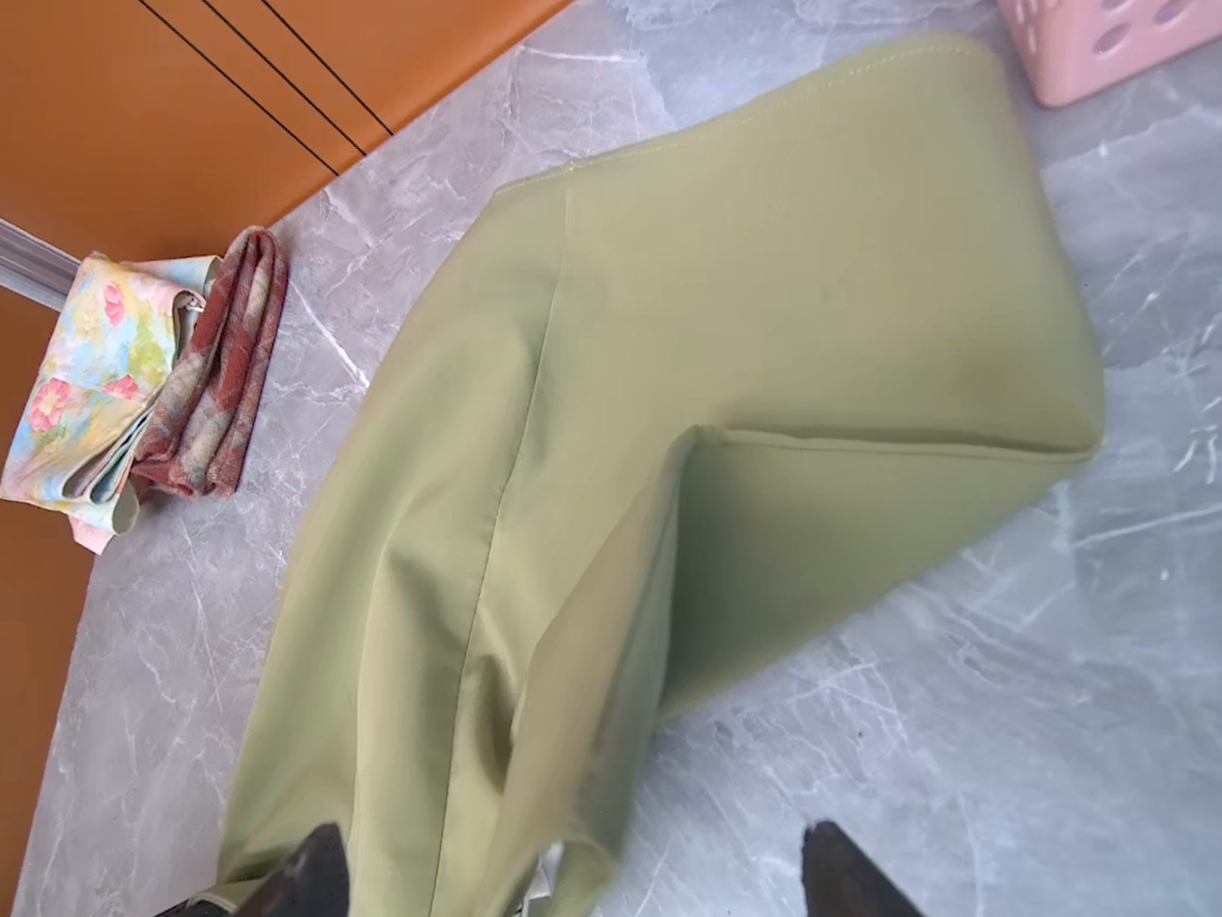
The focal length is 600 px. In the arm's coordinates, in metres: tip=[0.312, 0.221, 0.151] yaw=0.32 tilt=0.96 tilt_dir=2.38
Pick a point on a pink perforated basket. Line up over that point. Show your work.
Pink perforated basket: pixel (1086, 40)
Where the gripper would land: (794, 788)
Offset right in the image ≈ 0.123 m
Offset up in the image ≈ 0.210 m
Image right, in the arm's axes = (cos(yaw), sin(yaw)) = (cos(0.32), sin(0.32)) = (0.949, 0.315)
Image up, in the arm's axes = (-sin(yaw), cos(yaw)) = (-0.315, 0.949)
Move = offset right * image right + offset up * image up = 0.123 * (0.949, 0.315) + 0.210 * (-0.315, 0.949) = (0.051, 0.238) m
Goal = tip + move = (0.312, 0.221) + (0.051, 0.238) = (0.363, 0.459) m
Length of the move = sqrt(0.051^2 + 0.238^2) = 0.243 m
Already lined up (within 0.02 m)? 0.243 >= 0.02, so no
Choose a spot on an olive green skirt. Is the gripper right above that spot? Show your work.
Olive green skirt: pixel (738, 372)
Where the gripper would land: (794, 788)
Offset right in the image ≈ -0.001 m
Offset up in the image ≈ 0.149 m
Image right, in the arm's axes = (cos(yaw), sin(yaw)) = (cos(0.32), sin(0.32)) = (0.949, 0.315)
Image up, in the arm's axes = (-sin(yaw), cos(yaw)) = (-0.315, 0.949)
Move = offset right * image right + offset up * image up = -0.001 * (0.949, 0.315) + 0.149 * (-0.315, 0.949) = (-0.048, 0.141) m
Goal = tip + move = (0.312, 0.221) + (-0.048, 0.141) = (0.264, 0.362) m
Length of the move = sqrt((-0.048)^2 + 0.141^2) = 0.149 m
Lined up (within 0.02 m)? 0.149 >= 0.02, so no
